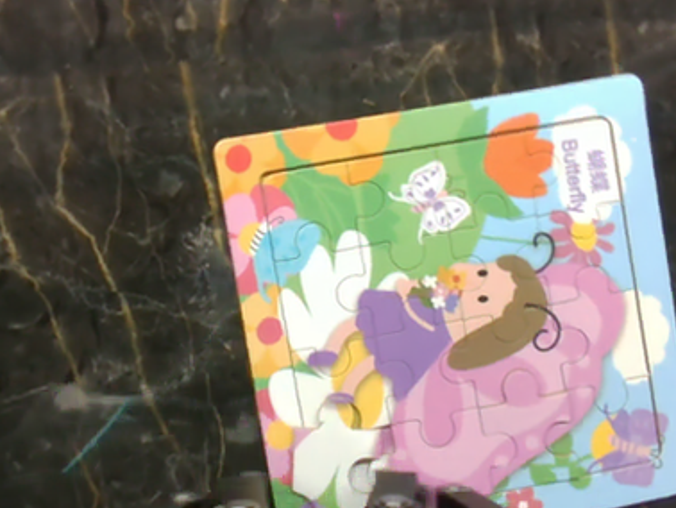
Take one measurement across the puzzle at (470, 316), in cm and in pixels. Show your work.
Real size ≈ 14.8 cm
Endpoints: (250, 352), (670, 284)
Apparent size = √((670 - 250)² + (352 - 284)²) = 425 px
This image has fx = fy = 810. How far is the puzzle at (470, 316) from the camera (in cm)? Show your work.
Depth = focal length × real size / apparent size = 810 × 14.8 / 425 = 28.2 cm
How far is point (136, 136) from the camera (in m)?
0.266
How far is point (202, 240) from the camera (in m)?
0.269
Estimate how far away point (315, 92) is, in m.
0.271
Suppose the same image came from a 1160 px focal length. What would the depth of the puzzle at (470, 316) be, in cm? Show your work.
Depth = focal length × real size / apparent size = 1160 × 14.8 / 425 = 40.4 cm
